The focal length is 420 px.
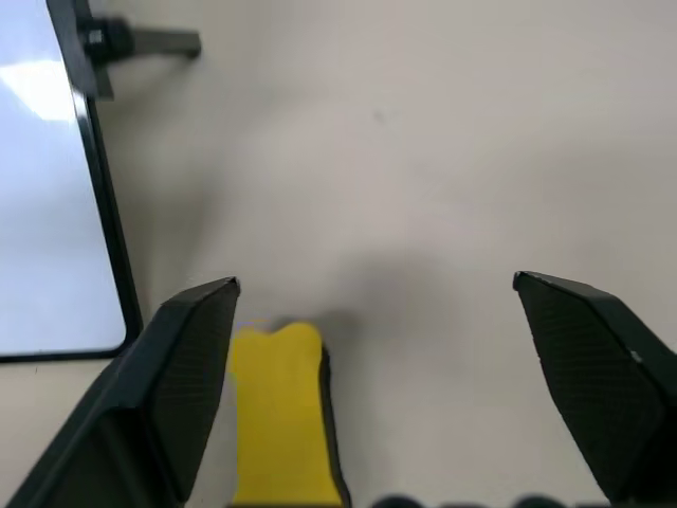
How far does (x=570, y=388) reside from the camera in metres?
0.080

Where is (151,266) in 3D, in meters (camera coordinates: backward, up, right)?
(-0.168, -0.005, -0.073)

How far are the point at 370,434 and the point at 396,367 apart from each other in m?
0.026

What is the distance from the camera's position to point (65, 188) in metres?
0.149

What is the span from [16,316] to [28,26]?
10.9 cm

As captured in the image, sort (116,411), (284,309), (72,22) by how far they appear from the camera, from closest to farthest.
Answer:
(116,411), (72,22), (284,309)

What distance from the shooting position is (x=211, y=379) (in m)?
0.081

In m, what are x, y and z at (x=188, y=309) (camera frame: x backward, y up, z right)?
(-0.074, -0.010, -0.026)

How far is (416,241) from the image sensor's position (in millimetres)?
175

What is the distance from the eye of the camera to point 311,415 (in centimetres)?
14.6

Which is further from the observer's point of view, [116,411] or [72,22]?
[72,22]

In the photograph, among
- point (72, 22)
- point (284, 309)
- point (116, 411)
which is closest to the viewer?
point (116, 411)

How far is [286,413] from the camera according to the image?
147 mm

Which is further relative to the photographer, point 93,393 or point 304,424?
point 304,424

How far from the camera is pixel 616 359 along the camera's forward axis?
2.64 inches

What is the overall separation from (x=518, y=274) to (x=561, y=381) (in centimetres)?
3.0

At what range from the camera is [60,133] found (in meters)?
0.142

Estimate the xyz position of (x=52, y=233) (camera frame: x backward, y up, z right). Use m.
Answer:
(-0.155, 0.008, -0.105)

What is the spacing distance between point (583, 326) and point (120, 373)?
0.258ft

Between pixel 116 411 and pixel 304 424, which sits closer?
pixel 116 411

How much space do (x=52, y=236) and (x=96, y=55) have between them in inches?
2.72

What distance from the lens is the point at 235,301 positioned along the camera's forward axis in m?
0.102
